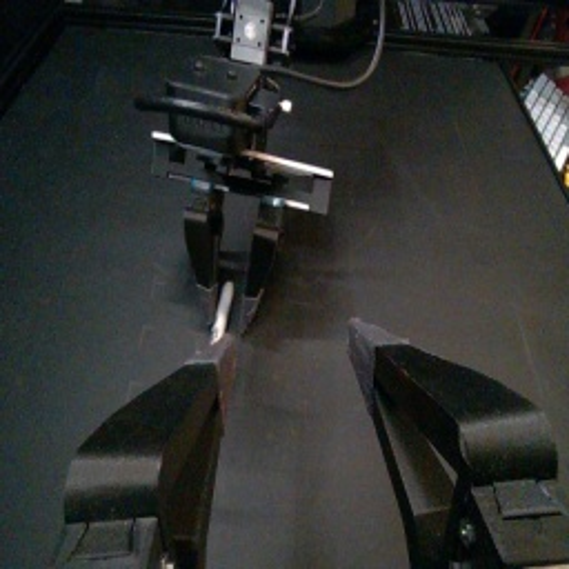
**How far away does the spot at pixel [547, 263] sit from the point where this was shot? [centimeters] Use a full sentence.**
From the lens, the spot at pixel [547, 263] is about 38.1 cm away.

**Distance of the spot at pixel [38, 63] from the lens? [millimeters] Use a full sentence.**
Seen from the camera, the spot at pixel [38, 63] lies at a depth of 540 mm.

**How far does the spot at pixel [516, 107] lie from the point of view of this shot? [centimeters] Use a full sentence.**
The spot at pixel [516, 107] has a depth from the camera of 51.7 cm.

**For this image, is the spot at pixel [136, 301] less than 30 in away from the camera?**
yes

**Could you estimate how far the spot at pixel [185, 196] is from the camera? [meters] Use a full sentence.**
In this image, the depth of the spot at pixel [185, 196] is roughly 0.409 m.

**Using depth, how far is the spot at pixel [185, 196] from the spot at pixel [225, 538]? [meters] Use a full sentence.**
A straight line from the spot at pixel [185, 196] to the spot at pixel [225, 538] would be 0.279 m long.

